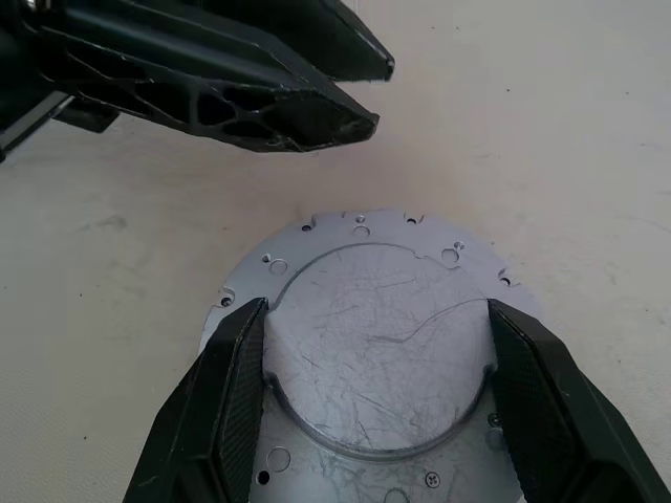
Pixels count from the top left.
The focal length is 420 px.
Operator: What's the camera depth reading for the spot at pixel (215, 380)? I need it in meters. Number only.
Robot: 0.073
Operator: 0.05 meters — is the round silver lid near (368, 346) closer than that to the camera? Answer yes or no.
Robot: No
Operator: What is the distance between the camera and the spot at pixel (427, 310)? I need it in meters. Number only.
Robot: 0.100
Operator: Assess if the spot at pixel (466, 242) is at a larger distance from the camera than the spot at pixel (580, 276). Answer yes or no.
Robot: No
